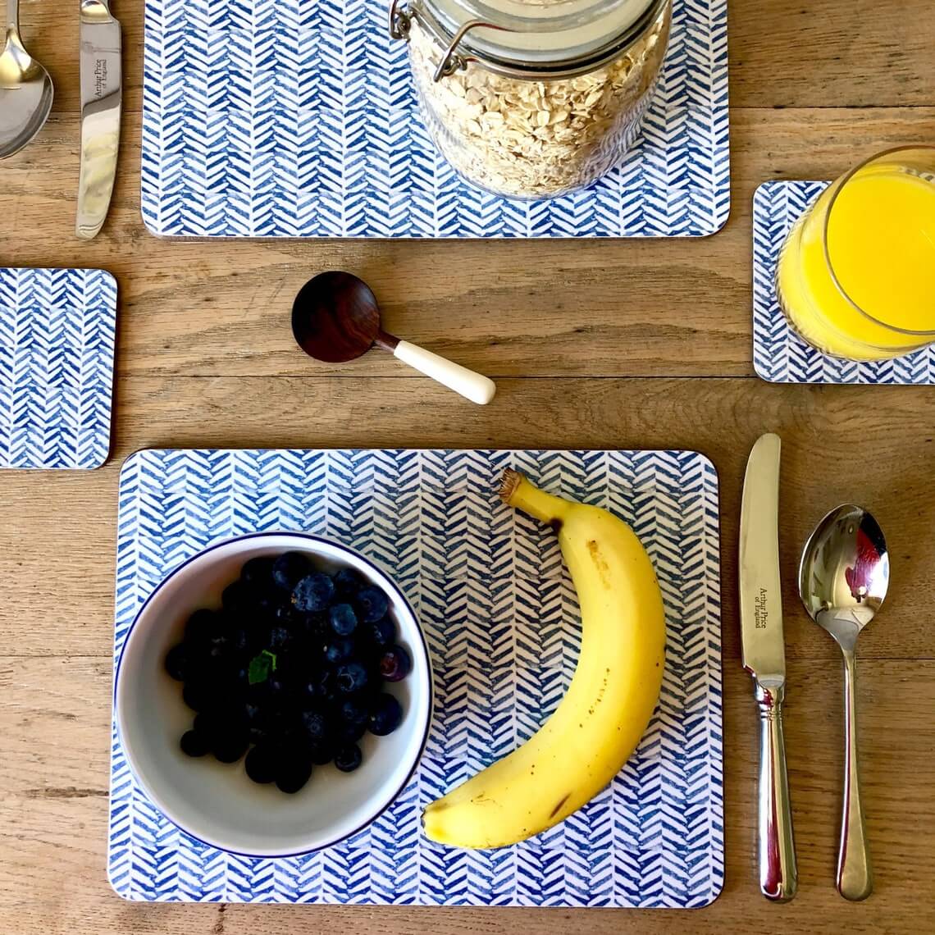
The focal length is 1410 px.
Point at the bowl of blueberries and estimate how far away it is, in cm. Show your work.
Pixel: (274, 693)
Edges: (209, 841), (339, 545)
Apparent size = √((339 - 209)² + (841 - 545)²) = 323 px
Physical size ≈ 14.6 cm
Depth = focal length × physical size / apparent size = 1410 × 14.6 / 323 = 63.7 cm
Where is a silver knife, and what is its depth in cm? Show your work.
Pixel: (766, 663)
Edges: (759, 442), (777, 899)
Apparent size = √((777 - 759)² + (899 - 442)²) = 457 px
Physical size ≈ 22.0 cm
Depth = focal length × physical size / apparent size = 1410 × 22.0 / 457 = 67.9 cm
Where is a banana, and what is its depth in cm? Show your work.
Pixel: (591, 689)
Edges: (518, 841), (627, 526)
Apparent size = √((627 - 518)² + (841 - 526)²) = 333 px
Physical size ≈ 15.3 cm
Depth = focal length × physical size / apparent size = 1410 × 15.3 / 333 = 64.8 cm
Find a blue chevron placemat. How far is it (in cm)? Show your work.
Pixel: (478, 666)
Edges: (118, 558), (721, 754)
Apparent size = √((721 - 118)² + (754 - 558)²) = 634 px
Physical size ≈ 31.1 cm
Depth = focal length × physical size / apparent size = 1410 × 31.1 / 634 = 69.2 cm
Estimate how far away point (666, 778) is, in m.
0.686
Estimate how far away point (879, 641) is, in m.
0.694
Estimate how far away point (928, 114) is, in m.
0.709
